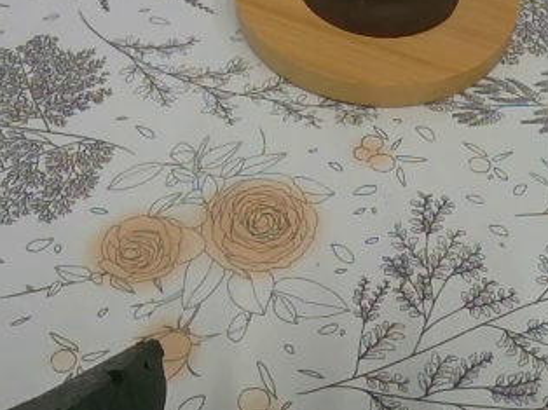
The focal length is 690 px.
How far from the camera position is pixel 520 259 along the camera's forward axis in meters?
0.227

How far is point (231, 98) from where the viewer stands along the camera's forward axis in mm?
274

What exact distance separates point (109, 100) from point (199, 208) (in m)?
0.063

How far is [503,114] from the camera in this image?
265mm

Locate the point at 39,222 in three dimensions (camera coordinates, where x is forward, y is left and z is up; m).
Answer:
(0.246, 0.079, -0.007)

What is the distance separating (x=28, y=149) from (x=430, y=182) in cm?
14.6

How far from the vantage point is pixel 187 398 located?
0.677 ft

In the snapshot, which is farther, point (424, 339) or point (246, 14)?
point (246, 14)

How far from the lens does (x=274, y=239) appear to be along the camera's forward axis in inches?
9.32

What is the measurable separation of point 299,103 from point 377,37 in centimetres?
4.1

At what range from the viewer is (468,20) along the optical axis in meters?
0.278

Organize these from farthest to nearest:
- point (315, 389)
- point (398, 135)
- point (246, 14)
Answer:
point (246, 14) → point (398, 135) → point (315, 389)

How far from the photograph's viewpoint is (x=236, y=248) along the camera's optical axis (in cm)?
23.6

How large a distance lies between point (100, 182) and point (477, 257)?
0.444 feet

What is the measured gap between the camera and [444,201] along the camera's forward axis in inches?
9.56

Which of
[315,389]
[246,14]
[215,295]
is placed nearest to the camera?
[315,389]

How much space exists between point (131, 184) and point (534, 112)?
157 millimetres

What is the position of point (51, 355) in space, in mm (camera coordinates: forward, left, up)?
(217, 68, -46)

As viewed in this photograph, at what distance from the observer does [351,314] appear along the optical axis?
219 mm

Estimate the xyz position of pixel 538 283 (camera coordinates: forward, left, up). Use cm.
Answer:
(22.2, -9.0, -2.6)

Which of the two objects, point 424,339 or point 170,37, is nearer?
point 424,339

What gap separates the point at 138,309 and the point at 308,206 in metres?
0.067

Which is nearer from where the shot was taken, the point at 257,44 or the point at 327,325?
the point at 327,325
